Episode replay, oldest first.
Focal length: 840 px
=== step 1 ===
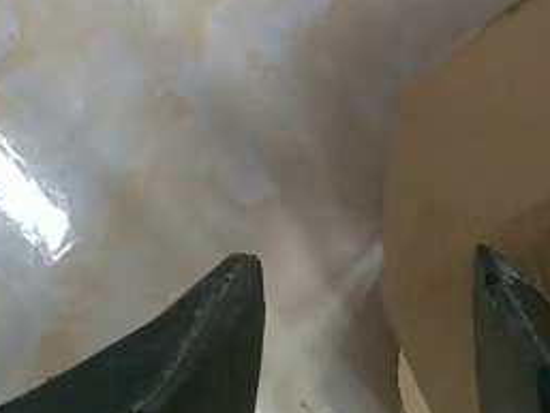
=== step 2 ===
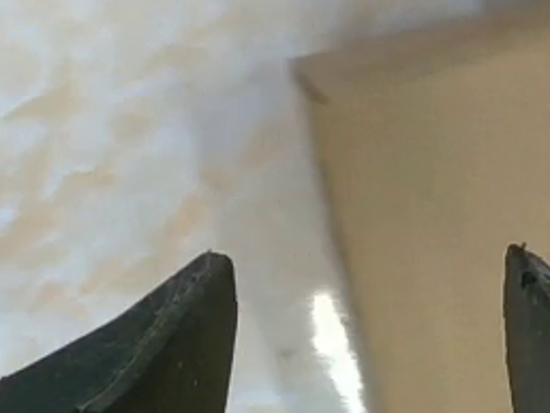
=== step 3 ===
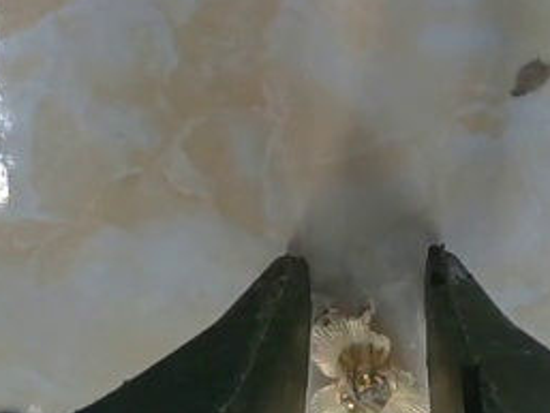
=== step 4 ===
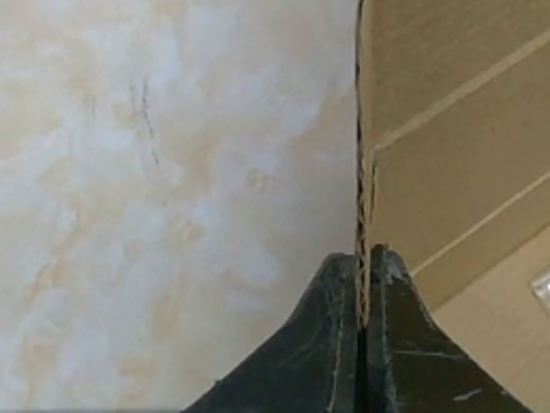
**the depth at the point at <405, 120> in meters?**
0.133

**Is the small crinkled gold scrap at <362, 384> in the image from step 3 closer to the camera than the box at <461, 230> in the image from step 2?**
Yes

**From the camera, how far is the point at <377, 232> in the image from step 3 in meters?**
0.148

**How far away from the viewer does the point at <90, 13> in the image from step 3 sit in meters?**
0.134

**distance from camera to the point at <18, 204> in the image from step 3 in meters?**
0.150

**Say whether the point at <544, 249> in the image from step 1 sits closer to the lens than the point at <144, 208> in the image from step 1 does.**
Yes

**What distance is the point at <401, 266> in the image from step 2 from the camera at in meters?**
0.276

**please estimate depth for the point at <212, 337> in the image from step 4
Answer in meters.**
0.274

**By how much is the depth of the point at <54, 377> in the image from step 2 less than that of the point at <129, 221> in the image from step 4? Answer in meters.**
0.191

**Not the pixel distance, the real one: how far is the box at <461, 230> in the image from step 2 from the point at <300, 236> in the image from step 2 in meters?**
0.053

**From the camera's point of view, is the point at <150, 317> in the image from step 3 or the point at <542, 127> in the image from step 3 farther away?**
point at <150, 317> in the image from step 3

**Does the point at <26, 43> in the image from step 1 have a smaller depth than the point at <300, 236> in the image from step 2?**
Yes

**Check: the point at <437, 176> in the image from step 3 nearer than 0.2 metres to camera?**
Yes

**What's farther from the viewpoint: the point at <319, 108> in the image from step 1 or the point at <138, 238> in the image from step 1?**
point at <319, 108> in the image from step 1

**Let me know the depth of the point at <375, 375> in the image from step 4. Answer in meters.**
0.091

